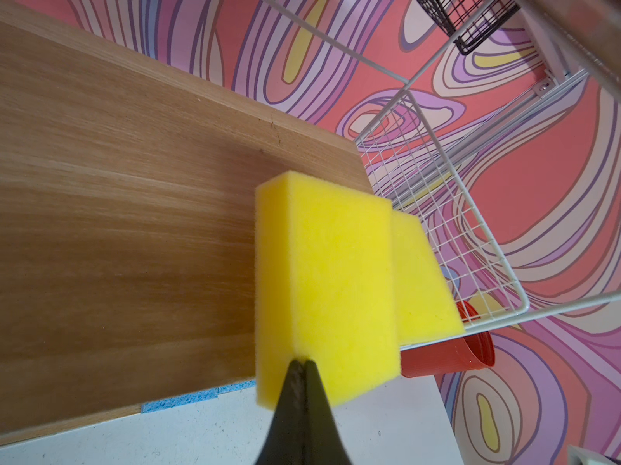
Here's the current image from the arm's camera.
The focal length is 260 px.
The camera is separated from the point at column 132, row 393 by 9.2 centimeters.
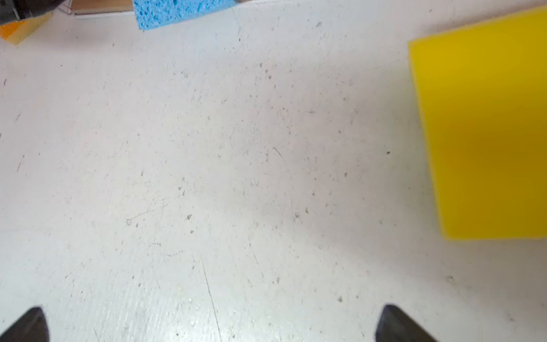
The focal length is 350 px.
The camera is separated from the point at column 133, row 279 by 24.7 centimeters.
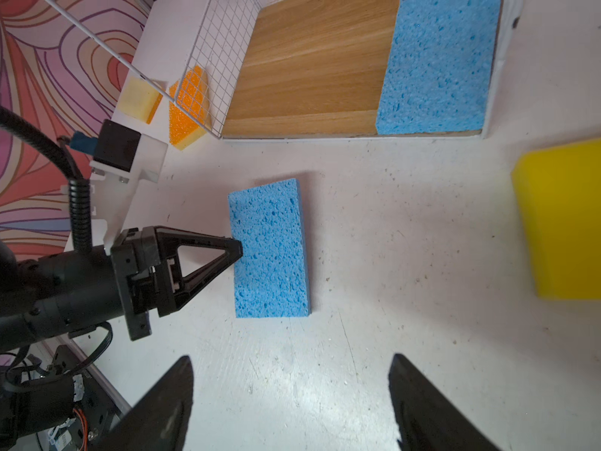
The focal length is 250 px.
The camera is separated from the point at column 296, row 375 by 23.0 centimeters.
